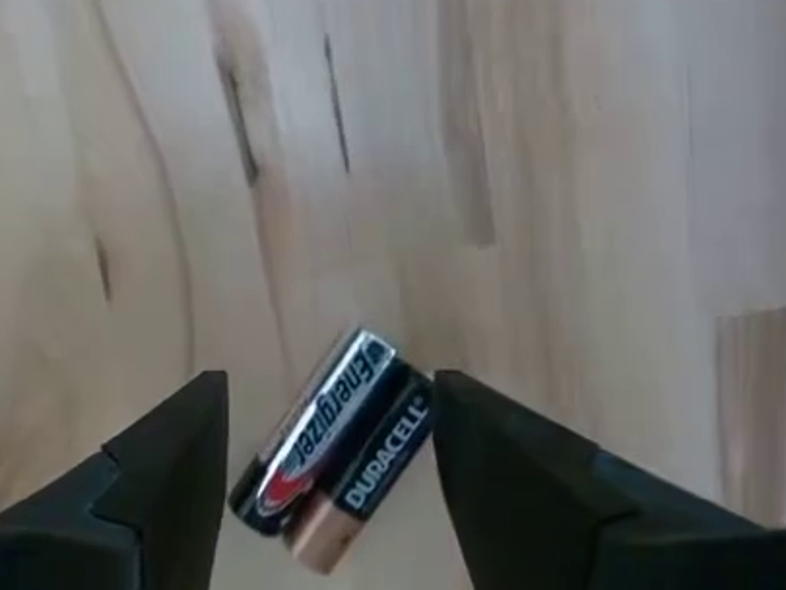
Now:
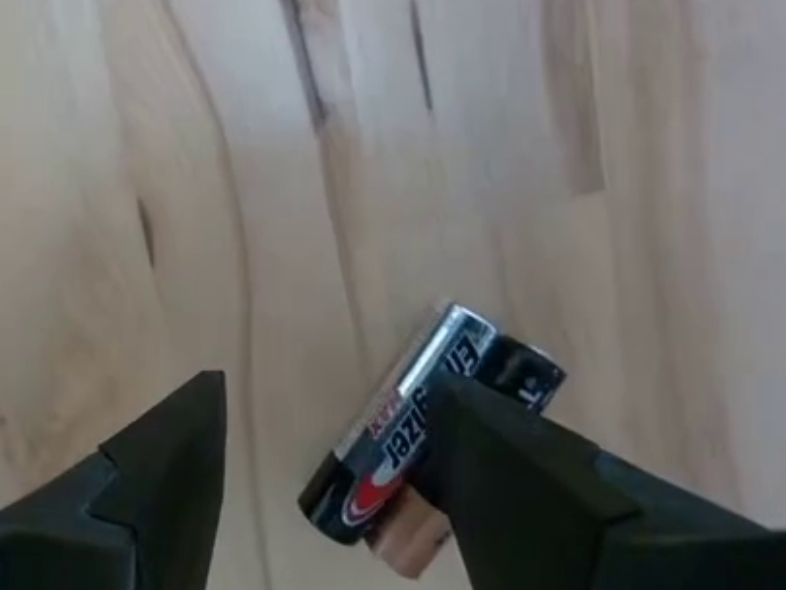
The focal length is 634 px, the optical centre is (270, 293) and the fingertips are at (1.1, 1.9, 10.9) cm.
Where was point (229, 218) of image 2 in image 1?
[175, 256]
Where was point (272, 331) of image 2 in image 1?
[210, 352]
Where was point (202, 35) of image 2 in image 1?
[154, 104]
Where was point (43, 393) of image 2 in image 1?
[9, 407]
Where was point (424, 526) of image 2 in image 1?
[325, 524]
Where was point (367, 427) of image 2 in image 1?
[285, 434]
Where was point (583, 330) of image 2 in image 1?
[479, 357]
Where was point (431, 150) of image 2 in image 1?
[349, 206]
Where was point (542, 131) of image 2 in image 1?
[442, 191]
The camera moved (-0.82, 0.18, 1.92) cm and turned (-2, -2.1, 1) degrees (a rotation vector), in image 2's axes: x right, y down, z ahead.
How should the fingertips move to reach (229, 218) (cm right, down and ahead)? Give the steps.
In image 1: (175, 256)
Lens distortion: small
Corrected for the turn = (175, 256) rotated by (2, 2.1, -1) degrees = (198, 235)
Disparity in x = 198 - 229 = -31 px
Pixels from centre = 198 - 270 = -72 px
Depth = (focal length * move right - pixels from centre * move ahead) / disparity = (634 * (-0.82) - (-72) * 1.92) / (-31) = (-519.88 - (-138.24)) / (-31) = -381.64 / (-31) = 12.3 cm
Right of the camera = (x - centre x) * depth / focal length = (229 - 270) * 12.3 / 634 = -0.8 cm
Down from the camera = (y - centre y) * depth / focal length = (218 - 293) * 12.3 / 634 = -1.5 cm
Offset = (right, down, depth) - fingertips = (-0.8, -1.5, 12.3) - (1.1, 1.9, 10.9) = (-1.9, -3.4, 1.4) cm
Would closing now pinch that exact spot? no
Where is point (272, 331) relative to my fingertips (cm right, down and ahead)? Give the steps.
In image 1: (210, 352)
Lens distortion: small
Corrected for the turn = (210, 352) rotated by (2, 2.1, -1) degrees = (234, 330)
Disparity in x = 234 - 272 = -38 px
Pixels from centre = 234 - 270 = -36 px
Depth = (focal length * move right - pixels from centre * move ahead) / disparity = (634 * (-0.82) - (-36) * 1.92) / (-38) = (-519.88 - (-69.12)) / (-38) = -450.76 / (-38) = 11.9 cm
Right of the camera = (x - centre x) * depth / focal length = (272 - 270) * 11.9 / 634 = 0.0 cm
Down from the camera = (y - centre y) * depth / focal length = (331 - 293) * 11.9 / 634 = 0.7 cm
Offset = (right, down, depth) - fingertips = (0.0, 0.7, 11.9) - (1.1, 1.9, 10.9) = (-1.1, -1.2, 1.0) cm
Would closing now pinch that exact spot? maybe
